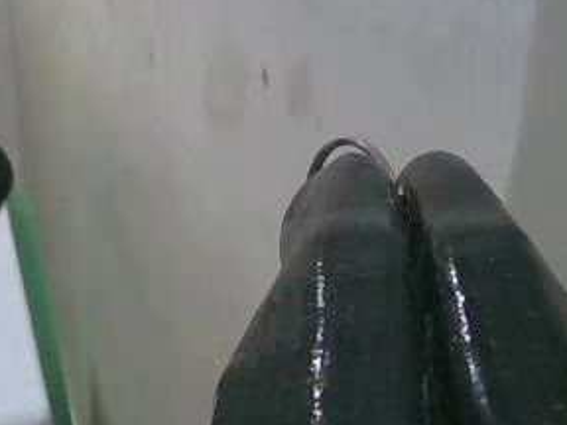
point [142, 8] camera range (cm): 57.8
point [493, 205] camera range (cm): 7.8
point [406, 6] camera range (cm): 23.6
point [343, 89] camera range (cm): 28.5
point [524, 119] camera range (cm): 18.9
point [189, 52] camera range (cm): 47.4
